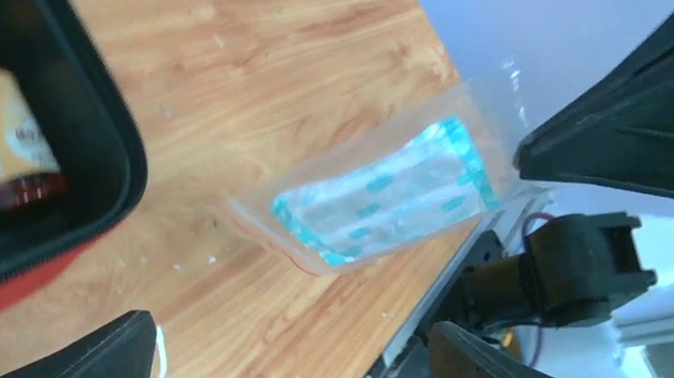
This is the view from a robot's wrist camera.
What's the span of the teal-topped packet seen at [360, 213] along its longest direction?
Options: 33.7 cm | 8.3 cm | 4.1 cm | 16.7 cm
8.3 cm
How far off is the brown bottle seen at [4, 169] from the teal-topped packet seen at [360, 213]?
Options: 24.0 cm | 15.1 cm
15.1 cm
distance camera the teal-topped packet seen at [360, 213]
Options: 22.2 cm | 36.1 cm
22.2 cm
